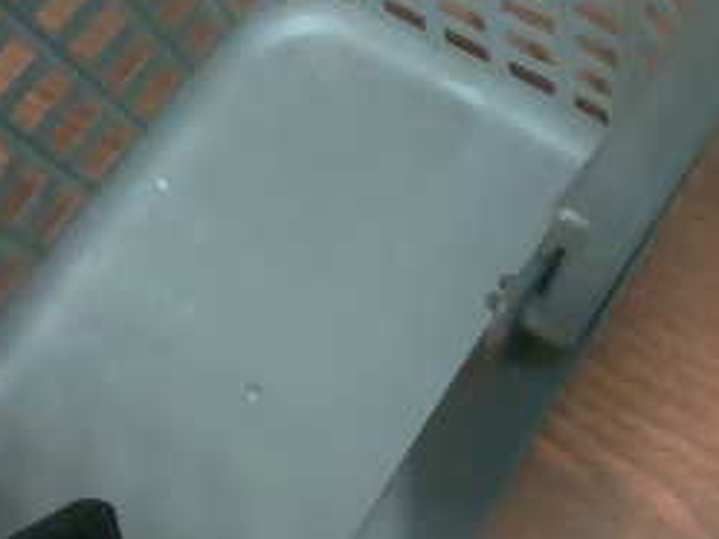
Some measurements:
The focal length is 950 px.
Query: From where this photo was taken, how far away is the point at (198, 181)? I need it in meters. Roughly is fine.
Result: 0.47 m
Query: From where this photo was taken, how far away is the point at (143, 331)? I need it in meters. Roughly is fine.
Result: 0.45 m
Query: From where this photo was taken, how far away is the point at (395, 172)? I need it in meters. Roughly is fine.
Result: 0.45 m
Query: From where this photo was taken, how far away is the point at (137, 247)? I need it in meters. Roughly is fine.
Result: 0.46 m
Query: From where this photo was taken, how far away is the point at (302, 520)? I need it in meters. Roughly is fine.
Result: 0.41 m
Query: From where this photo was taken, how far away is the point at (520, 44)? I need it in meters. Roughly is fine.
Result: 0.40 m
